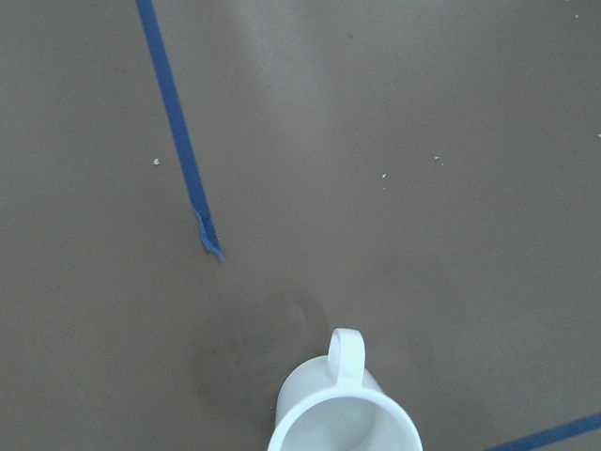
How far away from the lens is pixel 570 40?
28.7 centimetres

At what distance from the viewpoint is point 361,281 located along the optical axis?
280 millimetres

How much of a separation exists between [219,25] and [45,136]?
128 mm

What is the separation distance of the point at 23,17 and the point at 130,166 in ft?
0.371

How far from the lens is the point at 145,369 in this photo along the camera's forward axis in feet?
0.894

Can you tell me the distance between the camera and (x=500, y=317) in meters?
0.285

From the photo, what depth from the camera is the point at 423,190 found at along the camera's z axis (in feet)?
0.925

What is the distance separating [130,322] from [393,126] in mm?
208

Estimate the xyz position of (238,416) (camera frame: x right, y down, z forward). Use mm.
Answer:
(-40, 120, 276)

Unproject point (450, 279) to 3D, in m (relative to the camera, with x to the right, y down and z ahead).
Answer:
(0.097, 0.034, 0.283)

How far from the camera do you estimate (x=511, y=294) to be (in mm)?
285

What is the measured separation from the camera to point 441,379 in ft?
0.928

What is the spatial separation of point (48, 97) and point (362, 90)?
196 mm

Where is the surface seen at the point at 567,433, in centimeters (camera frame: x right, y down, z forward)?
(17.8, 13.7, 28.8)

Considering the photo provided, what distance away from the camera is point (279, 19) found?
0.906ft

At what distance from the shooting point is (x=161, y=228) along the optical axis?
0.273 metres

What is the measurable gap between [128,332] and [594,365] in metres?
0.305

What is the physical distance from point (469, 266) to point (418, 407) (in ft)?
0.318
